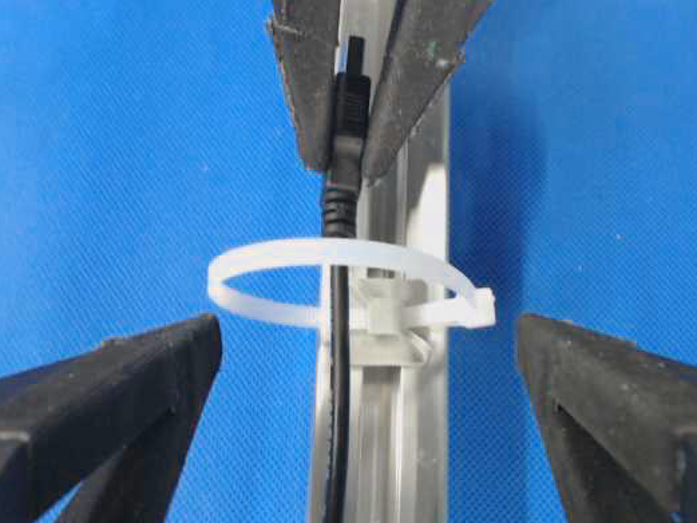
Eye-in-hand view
Camera-to-point at <63, 99> range? Use m. Answer: Approx. 0.253 metres
camera to the point at <276, 368> distance pls
Use m. Answer: Approx. 0.222 metres
Measure how far the point at <276, 368> and the point at <48, 268> are from each other. Use m. Answer: Approx. 0.067 metres
I want to know how far the point at <63, 99> is from the point at <444, 246>. Use m. Answer: Approx. 0.122 metres
What depth would a depth sensor at the camera report for the point at <482, 495>? Use m. Answer: Approx. 0.208 metres
Where along the depth axis is the point at <507, 19>, counting from the camera? Use m. Answer: Approx. 0.263 metres
The point at <48, 268> is how far from the camera? Use m. Answer: Approx. 0.232 metres
Tell me the distance from the viewpoint to the point at <444, 246>. Use m. Answer: Approx. 0.206 metres
